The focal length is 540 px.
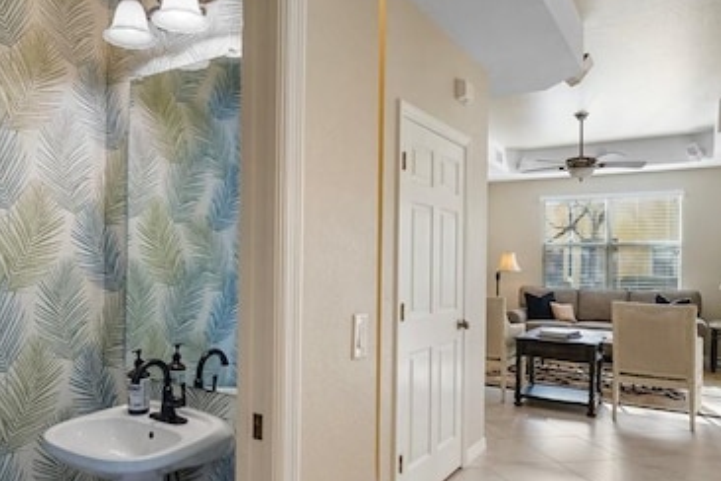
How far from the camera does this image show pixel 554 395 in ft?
18.3

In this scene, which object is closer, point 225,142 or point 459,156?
point 225,142

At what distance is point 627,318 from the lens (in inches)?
196

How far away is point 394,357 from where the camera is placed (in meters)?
2.74

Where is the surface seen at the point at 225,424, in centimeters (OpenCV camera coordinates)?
(-46, 63, 174)

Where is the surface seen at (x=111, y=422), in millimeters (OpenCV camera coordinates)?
(-916, 669, 1824)

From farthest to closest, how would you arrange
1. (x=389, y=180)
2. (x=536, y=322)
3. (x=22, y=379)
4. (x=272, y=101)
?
(x=536, y=322), (x=389, y=180), (x=22, y=379), (x=272, y=101)

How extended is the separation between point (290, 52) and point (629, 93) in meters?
5.10

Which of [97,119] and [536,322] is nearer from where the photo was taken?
[97,119]

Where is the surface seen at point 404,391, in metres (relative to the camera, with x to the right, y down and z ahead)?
(0.21, 0.80, 2.84)

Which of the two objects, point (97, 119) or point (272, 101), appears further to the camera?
point (97, 119)

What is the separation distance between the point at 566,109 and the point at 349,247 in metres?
5.12

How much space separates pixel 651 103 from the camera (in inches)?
231

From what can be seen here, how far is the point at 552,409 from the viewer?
5229 mm

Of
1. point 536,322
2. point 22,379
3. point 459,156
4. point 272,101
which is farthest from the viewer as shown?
point 536,322

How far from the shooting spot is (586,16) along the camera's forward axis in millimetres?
3818

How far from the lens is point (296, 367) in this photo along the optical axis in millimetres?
1214

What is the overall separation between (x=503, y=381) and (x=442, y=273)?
2547 mm

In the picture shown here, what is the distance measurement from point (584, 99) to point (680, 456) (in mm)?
3276

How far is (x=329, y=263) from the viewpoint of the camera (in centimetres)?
137

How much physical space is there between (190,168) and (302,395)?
1112 mm

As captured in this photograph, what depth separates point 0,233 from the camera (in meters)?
1.80

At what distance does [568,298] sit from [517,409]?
11.4 feet
